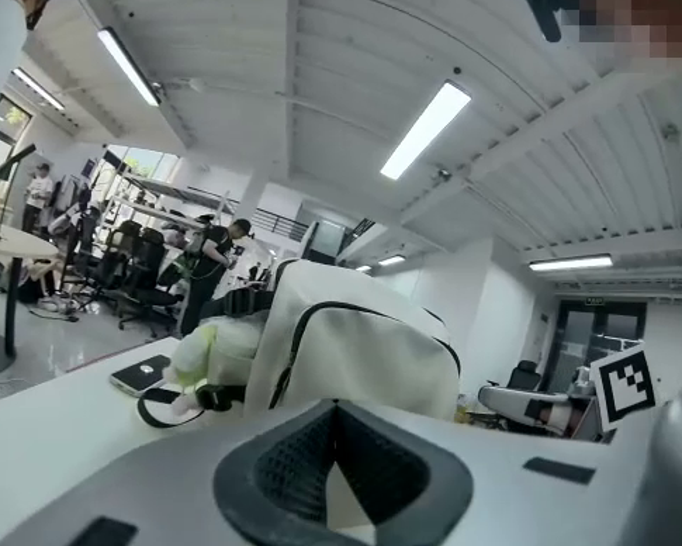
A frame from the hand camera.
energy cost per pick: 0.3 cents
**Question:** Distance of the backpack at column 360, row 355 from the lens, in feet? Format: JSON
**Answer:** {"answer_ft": 0.7}

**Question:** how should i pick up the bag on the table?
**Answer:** open the gripper wide and lift it slowly by its top, so the soft fabric doesn't slip.

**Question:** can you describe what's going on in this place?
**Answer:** it's a bright indoor workspace with a high white ceiling and long strip lights. there's a bag on a table up close, with a plush-looking item and a flat device beside it. further back, a few people are around some chairs and racks.

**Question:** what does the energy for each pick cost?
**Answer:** the energy for each pick costs 0.3 cents.

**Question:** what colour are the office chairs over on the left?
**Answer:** black

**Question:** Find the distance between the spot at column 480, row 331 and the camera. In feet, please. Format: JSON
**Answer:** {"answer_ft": 9.1}

